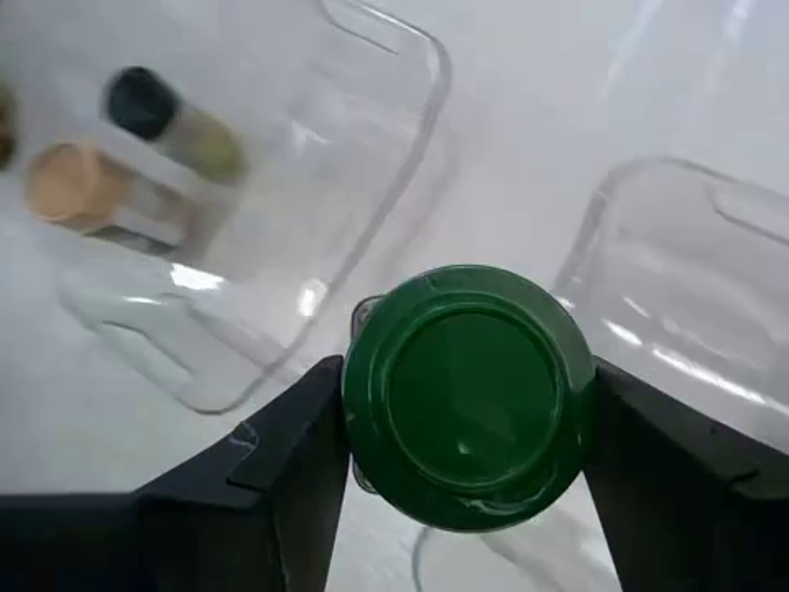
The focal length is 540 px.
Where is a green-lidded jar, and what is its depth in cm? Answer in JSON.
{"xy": [469, 395], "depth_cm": 9.1}
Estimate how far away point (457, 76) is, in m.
0.412
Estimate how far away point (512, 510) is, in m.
0.091
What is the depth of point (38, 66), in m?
0.513
